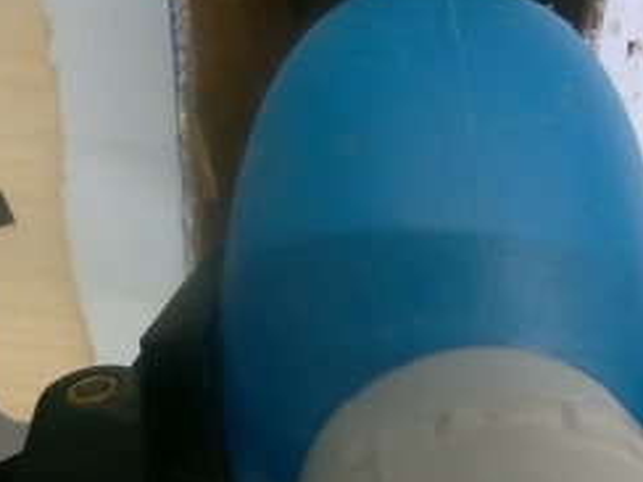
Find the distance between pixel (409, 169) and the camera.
7.0 cm
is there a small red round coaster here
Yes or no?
no
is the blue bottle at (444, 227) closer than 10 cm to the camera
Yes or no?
yes
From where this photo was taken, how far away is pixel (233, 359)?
7.7 cm
